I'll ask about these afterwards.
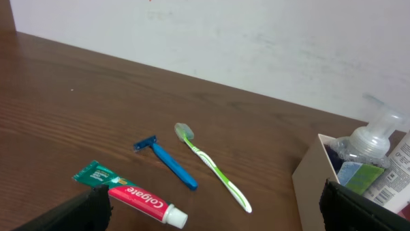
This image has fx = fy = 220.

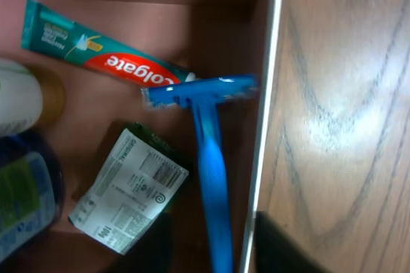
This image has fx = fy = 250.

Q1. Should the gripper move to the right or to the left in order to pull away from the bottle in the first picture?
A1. left

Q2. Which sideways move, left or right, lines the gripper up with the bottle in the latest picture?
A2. left

